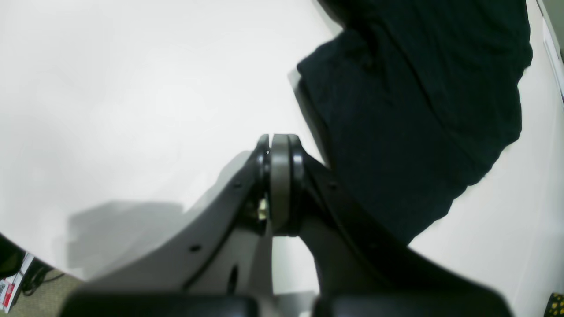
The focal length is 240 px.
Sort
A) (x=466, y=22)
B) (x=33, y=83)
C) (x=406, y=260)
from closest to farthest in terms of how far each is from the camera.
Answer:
(x=406, y=260)
(x=33, y=83)
(x=466, y=22)

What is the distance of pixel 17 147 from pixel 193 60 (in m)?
0.09

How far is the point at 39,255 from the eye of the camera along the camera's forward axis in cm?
10.3

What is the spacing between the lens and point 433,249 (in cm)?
24.9

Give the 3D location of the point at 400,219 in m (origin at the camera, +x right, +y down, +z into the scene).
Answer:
(0.104, 0.053, 0.214)

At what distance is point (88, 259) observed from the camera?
0.11m

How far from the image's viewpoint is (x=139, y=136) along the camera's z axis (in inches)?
4.71

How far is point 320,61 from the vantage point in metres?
0.17

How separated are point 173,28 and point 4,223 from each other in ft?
0.38

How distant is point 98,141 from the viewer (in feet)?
0.37

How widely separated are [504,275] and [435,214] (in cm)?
20.9

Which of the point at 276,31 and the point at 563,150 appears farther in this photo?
the point at 563,150

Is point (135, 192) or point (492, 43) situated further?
point (492, 43)

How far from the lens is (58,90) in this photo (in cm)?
10.4

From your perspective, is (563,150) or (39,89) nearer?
(39,89)

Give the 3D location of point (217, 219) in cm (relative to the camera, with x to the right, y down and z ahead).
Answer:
(-1.9, 1.7, 6.8)

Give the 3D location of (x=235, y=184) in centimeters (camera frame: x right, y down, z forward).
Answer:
(-1.7, 0.9, 8.6)

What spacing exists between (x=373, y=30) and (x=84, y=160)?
0.692ft

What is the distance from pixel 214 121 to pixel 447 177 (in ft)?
0.76

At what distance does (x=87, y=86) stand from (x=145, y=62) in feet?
0.09

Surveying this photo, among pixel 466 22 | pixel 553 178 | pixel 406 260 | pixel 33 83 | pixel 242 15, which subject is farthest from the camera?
pixel 553 178

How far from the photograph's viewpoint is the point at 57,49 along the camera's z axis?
0.340 feet

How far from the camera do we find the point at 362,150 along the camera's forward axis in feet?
0.64
